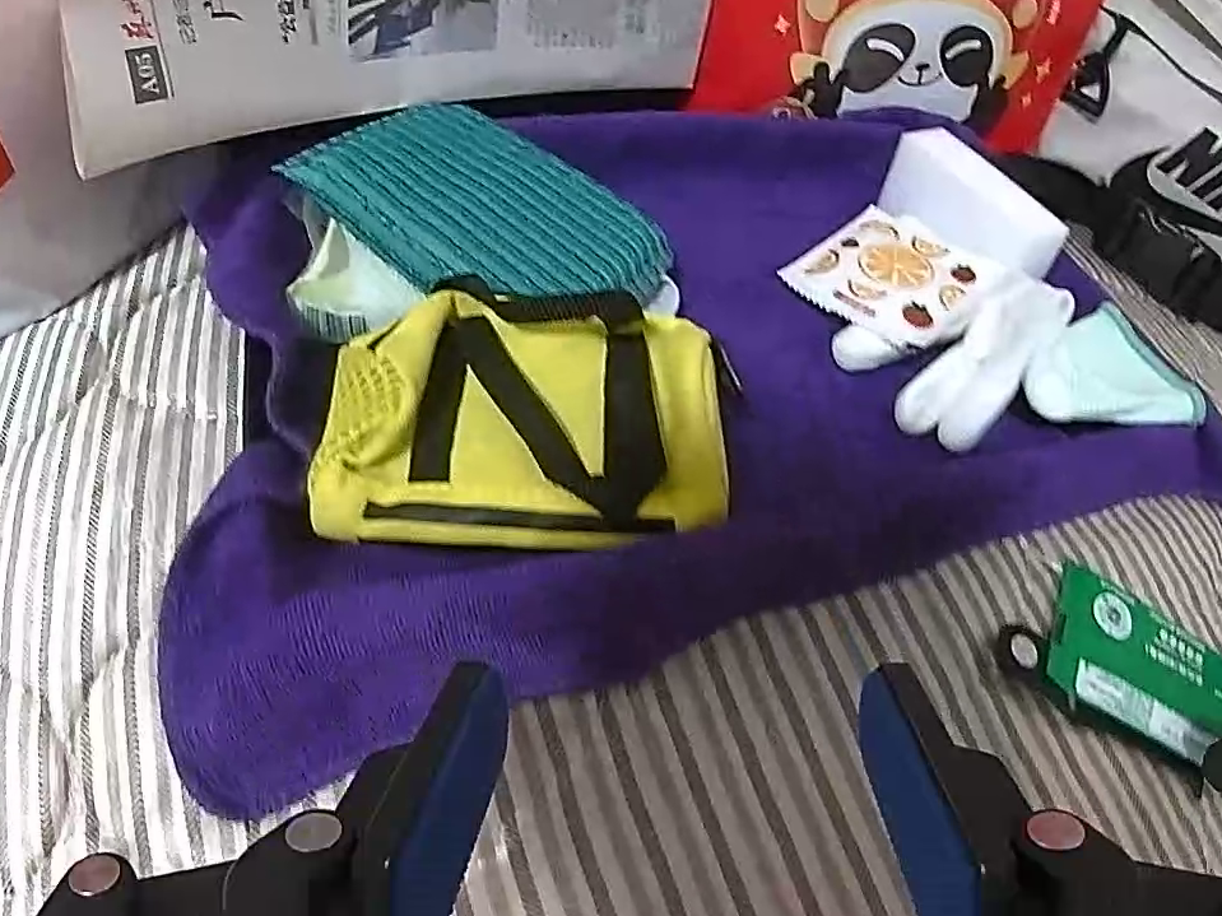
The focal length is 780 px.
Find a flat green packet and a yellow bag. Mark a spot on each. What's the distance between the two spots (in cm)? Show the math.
Flat green packet: pixel (1169, 692), depth ≈ 21.9 cm
Yellow bag: pixel (519, 437), depth ≈ 19.3 cm
Offset across the image ≈ 22.0 cm
Depth offset = 21.9 − 19.3 = 2.6 cm
Distance = √(offset across the image² + depth offset²) = √(22.0² + 2.6²) = 22.2 cm
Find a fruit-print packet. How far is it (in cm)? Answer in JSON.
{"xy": [888, 271], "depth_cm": 28.2}
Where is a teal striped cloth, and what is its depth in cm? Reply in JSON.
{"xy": [481, 208], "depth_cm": 22.9}
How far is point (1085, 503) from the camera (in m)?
0.257
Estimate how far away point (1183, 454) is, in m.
0.268
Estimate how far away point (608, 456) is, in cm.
19.3
